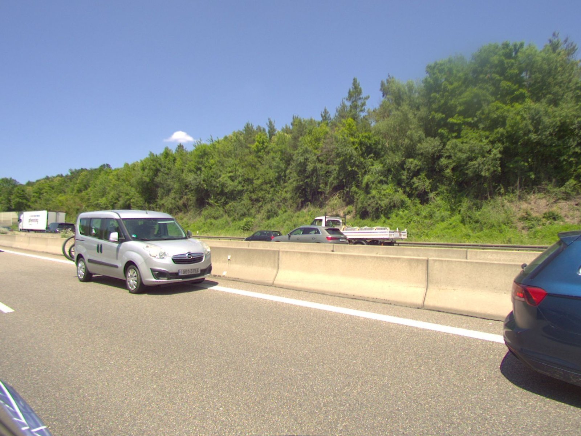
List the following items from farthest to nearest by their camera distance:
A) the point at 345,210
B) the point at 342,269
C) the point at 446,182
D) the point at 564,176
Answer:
the point at 345,210
the point at 446,182
the point at 564,176
the point at 342,269

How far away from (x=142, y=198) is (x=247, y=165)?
3451 cm

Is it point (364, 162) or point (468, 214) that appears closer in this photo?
point (468, 214)

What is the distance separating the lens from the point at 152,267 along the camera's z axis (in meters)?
7.51

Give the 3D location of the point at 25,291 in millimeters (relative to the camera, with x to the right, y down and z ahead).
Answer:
(-5980, 1623, 8298)

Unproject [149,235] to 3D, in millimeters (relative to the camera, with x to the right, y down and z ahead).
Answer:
(-3747, 452, 9664)

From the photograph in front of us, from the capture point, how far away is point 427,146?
3405 centimetres

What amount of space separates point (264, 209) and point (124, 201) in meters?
40.3

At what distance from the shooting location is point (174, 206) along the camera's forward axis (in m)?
67.1

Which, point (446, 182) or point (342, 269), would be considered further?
point (446, 182)

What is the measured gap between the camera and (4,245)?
26279mm

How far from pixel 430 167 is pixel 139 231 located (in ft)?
103

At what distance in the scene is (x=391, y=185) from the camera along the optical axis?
3703cm

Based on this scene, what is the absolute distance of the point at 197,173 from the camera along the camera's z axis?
61.8m

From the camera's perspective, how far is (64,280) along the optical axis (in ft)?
33.3

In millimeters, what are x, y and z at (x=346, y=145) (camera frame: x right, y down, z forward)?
(6378, -7970, 41084)

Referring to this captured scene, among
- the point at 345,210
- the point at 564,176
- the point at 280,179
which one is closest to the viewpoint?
the point at 564,176

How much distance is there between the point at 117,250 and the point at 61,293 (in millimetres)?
1547

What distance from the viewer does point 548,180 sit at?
1220 inches

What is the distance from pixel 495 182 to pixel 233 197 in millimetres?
33894

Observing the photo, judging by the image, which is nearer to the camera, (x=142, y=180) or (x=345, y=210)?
(x=345, y=210)

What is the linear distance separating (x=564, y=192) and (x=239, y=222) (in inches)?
1453

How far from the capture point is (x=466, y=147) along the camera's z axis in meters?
30.9
